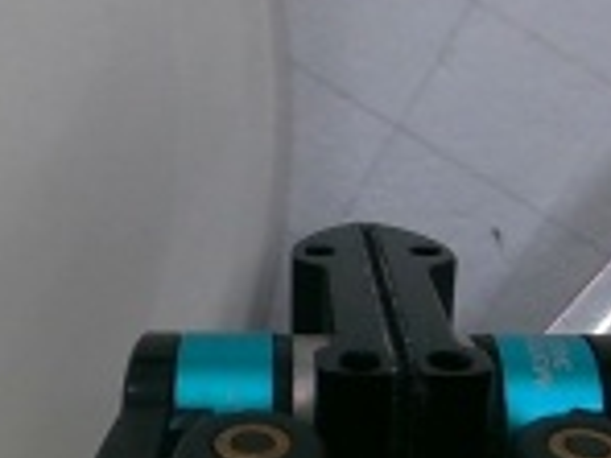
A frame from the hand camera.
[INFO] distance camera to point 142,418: 76 millimeters.
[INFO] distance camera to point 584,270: 124 millimeters.
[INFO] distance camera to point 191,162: 117 millimeters.
